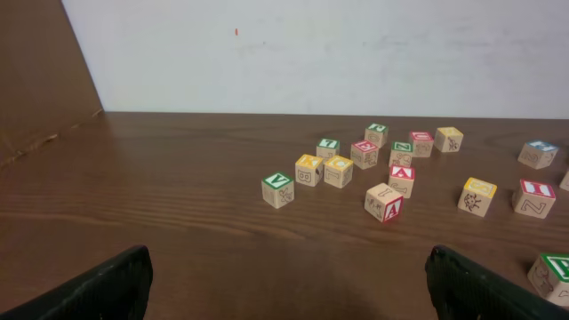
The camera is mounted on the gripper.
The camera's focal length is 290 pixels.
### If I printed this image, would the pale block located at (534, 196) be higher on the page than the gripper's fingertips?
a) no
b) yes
b)

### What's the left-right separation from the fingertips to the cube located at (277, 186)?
10 millimetres to the left

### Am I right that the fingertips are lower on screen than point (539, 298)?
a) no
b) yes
a)

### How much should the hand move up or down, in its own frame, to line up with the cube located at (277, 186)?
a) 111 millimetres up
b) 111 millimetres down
b)

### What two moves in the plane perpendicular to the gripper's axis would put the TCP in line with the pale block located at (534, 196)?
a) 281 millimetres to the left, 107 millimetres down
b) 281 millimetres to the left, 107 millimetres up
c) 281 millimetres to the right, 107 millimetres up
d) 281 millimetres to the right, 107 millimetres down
d)

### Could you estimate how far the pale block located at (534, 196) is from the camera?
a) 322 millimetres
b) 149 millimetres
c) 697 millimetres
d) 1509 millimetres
a)

